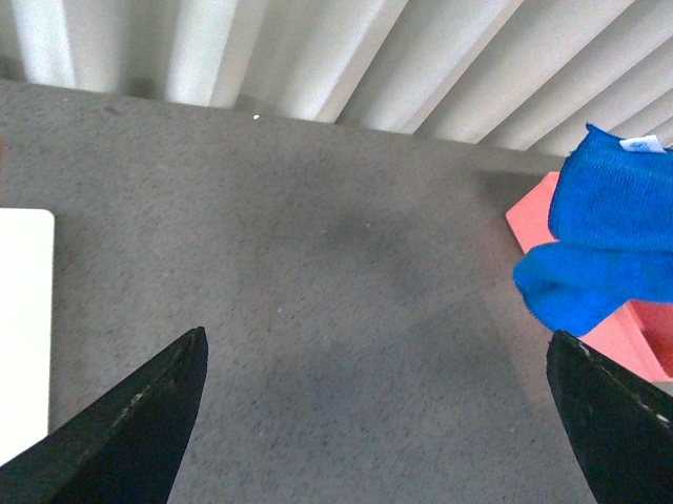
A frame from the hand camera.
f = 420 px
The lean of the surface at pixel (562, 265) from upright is 1°.
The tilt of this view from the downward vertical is 41°.
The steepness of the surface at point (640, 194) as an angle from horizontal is 70°.
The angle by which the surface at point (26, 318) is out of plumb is 89°.
